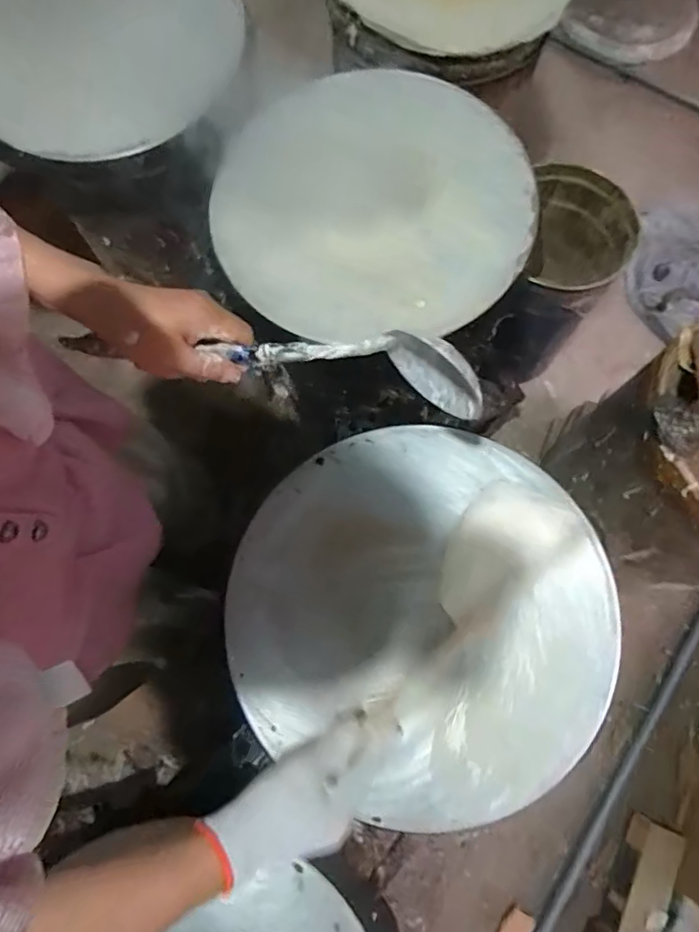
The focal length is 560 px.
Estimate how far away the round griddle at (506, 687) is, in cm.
56.3
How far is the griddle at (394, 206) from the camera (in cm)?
67.7
